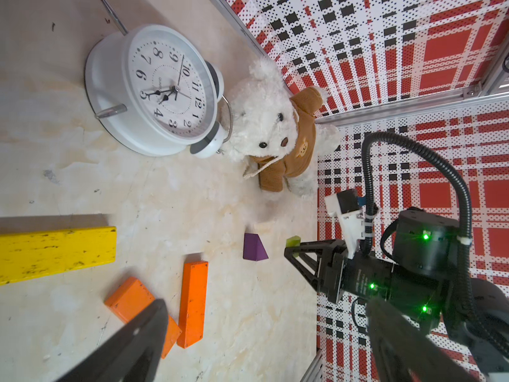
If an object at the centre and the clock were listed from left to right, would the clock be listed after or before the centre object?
before
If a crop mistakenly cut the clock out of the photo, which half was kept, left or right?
right
